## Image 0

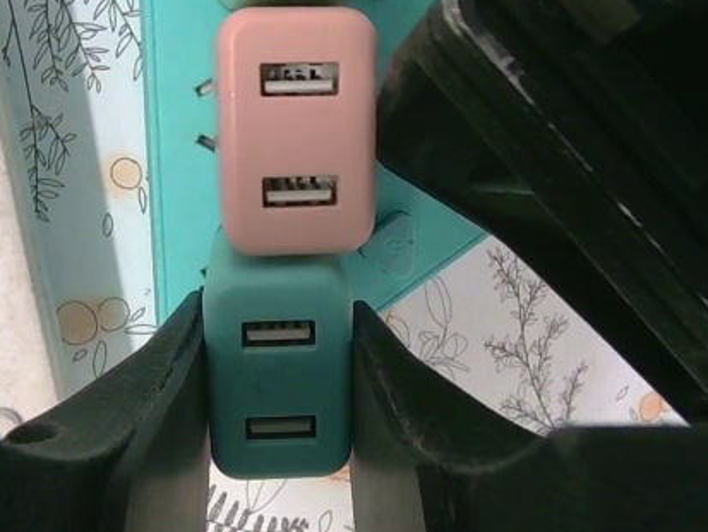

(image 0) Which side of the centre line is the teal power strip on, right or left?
left

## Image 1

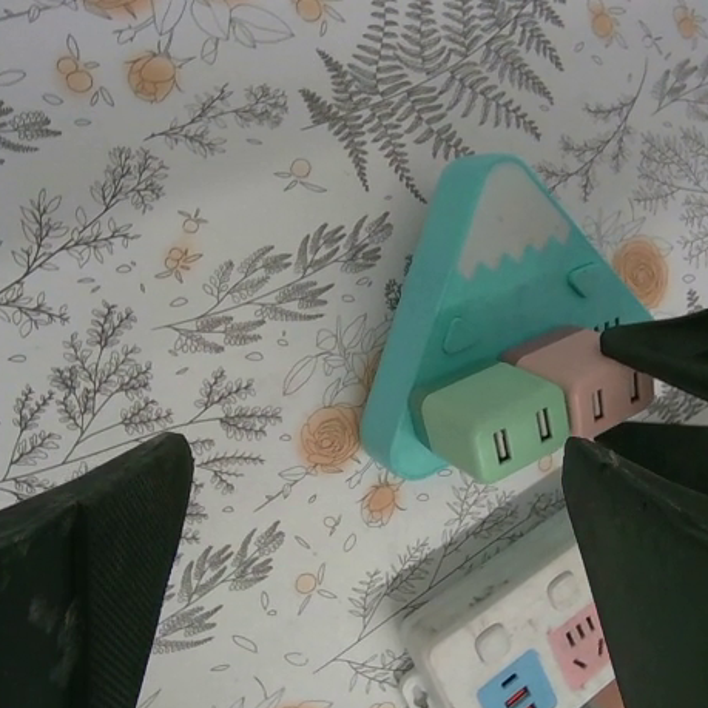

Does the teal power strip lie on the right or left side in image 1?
right

